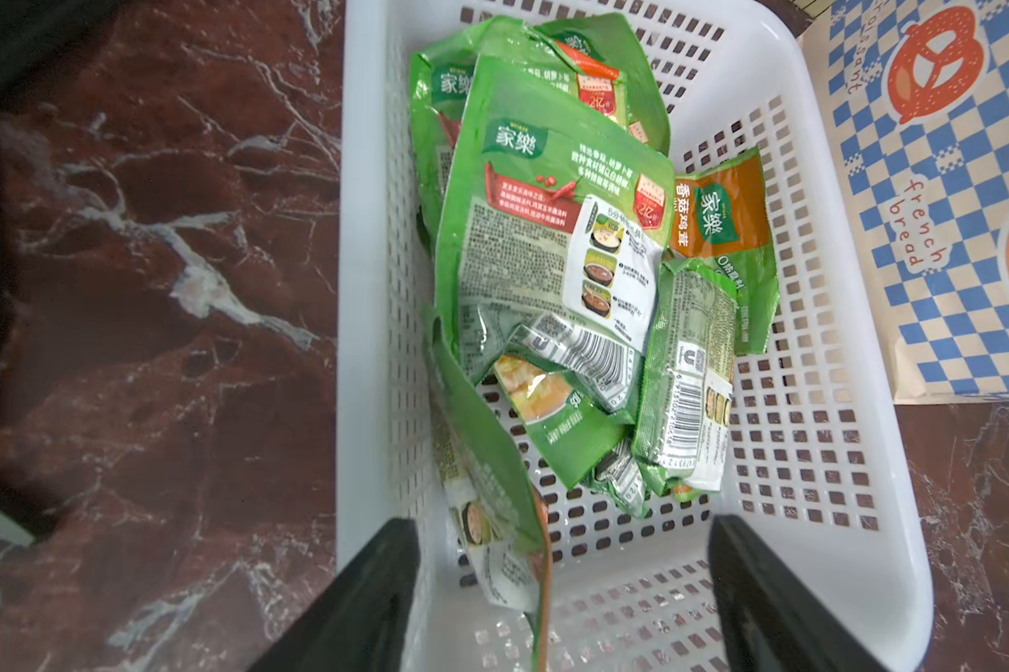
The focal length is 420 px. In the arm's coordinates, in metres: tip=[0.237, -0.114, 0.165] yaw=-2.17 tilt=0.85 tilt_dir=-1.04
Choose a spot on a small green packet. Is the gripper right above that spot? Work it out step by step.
Small green packet: at (573, 433)
Going straight down, the gripper lands at: (502, 502)
Offset right in the picture ≈ 0.057 m
Offset up in the picture ≈ 0.019 m
Picture right, in the arm's axes = (cos(yaw), sin(yaw)) = (cos(-2.17), sin(-2.17)) = (-0.564, -0.826)
Picture up, in the arm's axes = (-sin(yaw), cos(yaw)) = (0.826, -0.564)
Move = offset right × picture right + offset up × picture up = 0.057 × (-0.564, -0.826) + 0.019 × (0.826, -0.564) = (-0.016, -0.058) m
New position = tip + move = (0.237, -0.114) + (-0.016, -0.058) = (0.221, -0.172) m
Length of the move = √((-0.016)² + (-0.058)²) = 0.060 m
Lined up (within 0.02 m)? 0.060 ≥ 0.02, so no
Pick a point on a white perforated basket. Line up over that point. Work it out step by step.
White perforated basket: at (815, 485)
Going straight down, the gripper lands at: (502, 502)
Offset right in the picture ≈ 0.202 m
Offset up in the picture ≈ -0.011 m (measured parallel to the ground, though from here the point appears above the landing spot)
Picture right, in the arm's axes = (cos(yaw), sin(yaw)) = (cos(-2.17), sin(-2.17)) = (-0.564, -0.826)
Picture up, in the arm's axes = (-sin(yaw), cos(yaw)) = (0.826, -0.564)
Move = offset right × picture right + offset up × picture up = 0.202 × (-0.564, -0.826) + (-0.011) × (0.826, -0.564) = (-0.123, -0.161) m
New position = tip + move = (0.237, -0.114) + (-0.123, -0.161) = (0.114, -0.275) m
Length of the move = √((-0.123)² + (-0.161)²) = 0.203 m
Lined up to begin with (within 0.02 m)? 0.203 ≥ 0.02, so no
